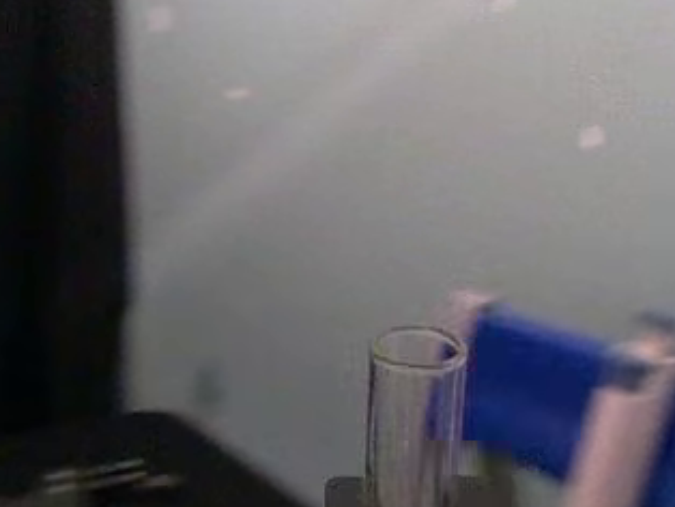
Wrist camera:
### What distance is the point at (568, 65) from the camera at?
0.524 m

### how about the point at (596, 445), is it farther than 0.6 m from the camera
no

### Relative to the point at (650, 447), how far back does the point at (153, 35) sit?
0.659 m

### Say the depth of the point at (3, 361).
1.058 m

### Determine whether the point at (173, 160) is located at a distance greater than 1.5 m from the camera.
no

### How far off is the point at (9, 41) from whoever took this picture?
1.017 m

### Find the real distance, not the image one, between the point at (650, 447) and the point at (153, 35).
0.819 m

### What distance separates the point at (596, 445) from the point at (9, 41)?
0.899 m

